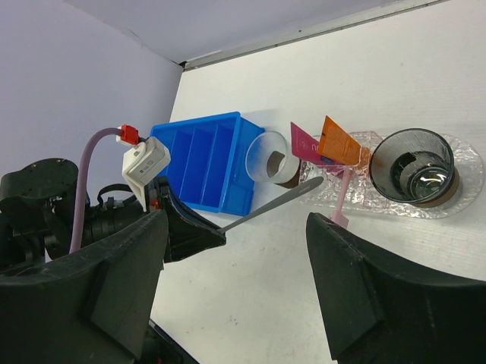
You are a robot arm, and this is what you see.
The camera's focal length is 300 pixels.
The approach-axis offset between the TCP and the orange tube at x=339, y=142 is 18.7 cm.
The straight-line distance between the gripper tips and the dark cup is 32.2 cm.
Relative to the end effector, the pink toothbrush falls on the right.
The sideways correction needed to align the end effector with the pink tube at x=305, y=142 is 8.7 cm to the right.
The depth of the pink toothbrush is 38.8 cm.
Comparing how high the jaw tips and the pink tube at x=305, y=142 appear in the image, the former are lower.
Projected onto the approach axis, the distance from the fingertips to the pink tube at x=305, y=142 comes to 21.0 cm.
